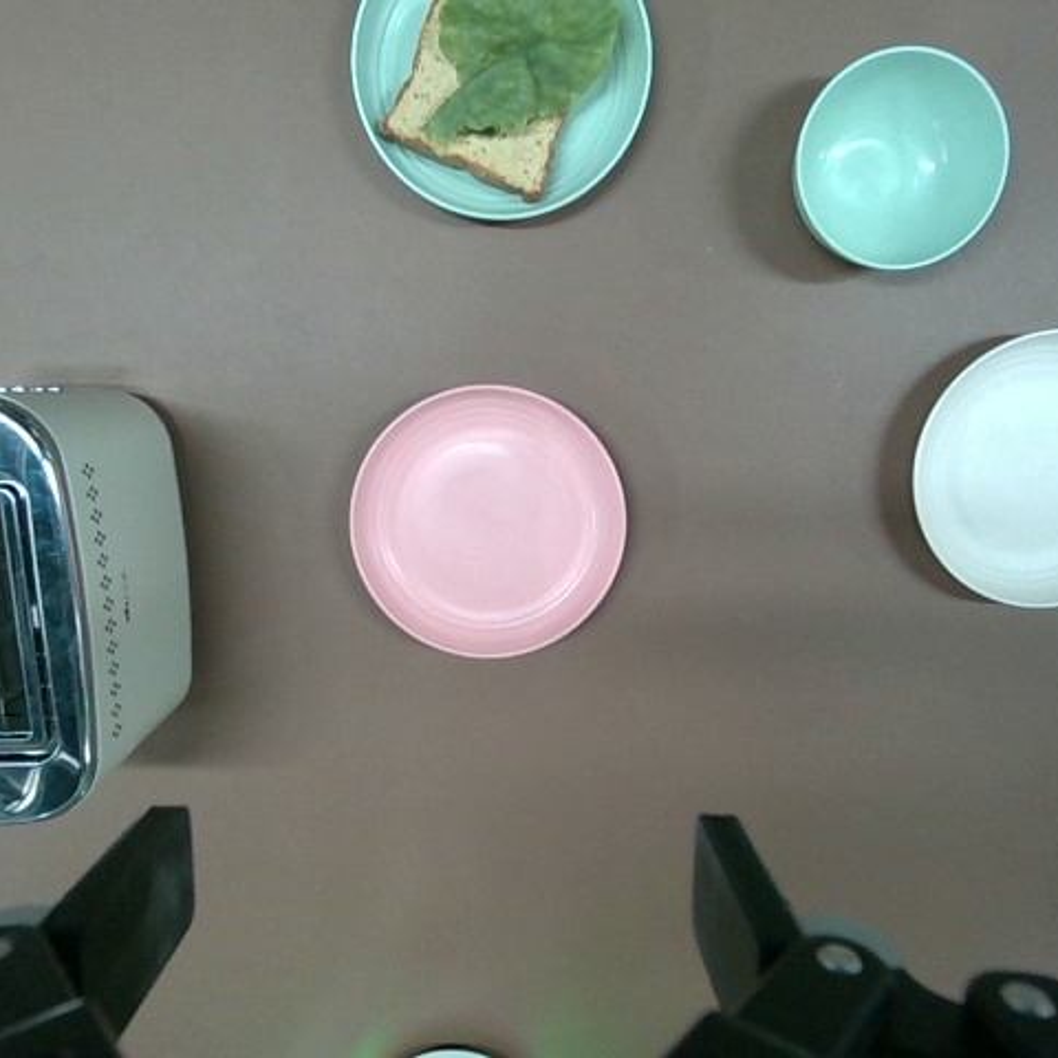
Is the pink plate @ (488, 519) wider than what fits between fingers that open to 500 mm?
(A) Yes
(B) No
(B)
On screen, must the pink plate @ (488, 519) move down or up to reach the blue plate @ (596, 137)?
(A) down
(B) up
(B)
